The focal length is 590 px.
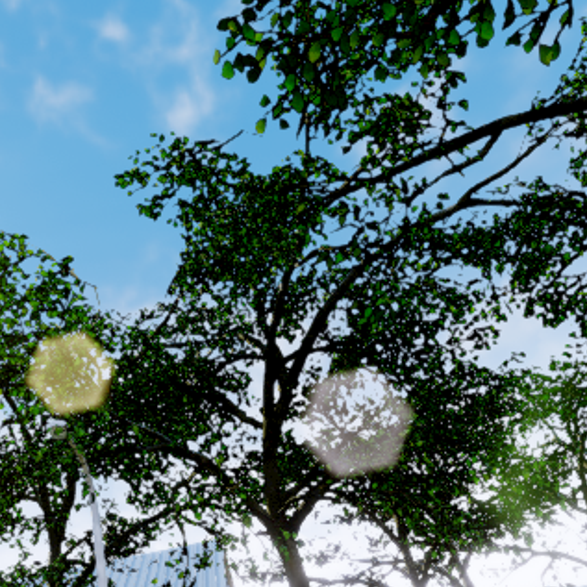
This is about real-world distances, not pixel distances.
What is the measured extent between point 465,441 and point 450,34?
18.1m

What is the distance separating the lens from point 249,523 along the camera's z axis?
8.35 metres

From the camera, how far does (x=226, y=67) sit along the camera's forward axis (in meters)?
3.16

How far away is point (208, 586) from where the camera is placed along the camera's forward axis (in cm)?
2354

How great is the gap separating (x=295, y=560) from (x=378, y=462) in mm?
3463

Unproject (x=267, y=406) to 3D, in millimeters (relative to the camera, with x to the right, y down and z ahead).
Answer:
(-683, 2693, 13637)

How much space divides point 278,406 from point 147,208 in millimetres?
6743

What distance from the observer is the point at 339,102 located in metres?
3.40

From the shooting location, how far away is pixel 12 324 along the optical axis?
25.6ft

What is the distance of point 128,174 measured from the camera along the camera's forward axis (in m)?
9.23

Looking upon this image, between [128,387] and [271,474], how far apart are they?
4.17 meters

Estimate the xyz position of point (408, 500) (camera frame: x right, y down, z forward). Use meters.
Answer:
(1.83, 3.49, 9.84)

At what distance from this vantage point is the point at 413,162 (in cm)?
797

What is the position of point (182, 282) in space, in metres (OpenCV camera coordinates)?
(-1.77, -0.12, 9.11)

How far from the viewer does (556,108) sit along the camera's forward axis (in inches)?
308

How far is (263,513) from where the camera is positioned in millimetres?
11980
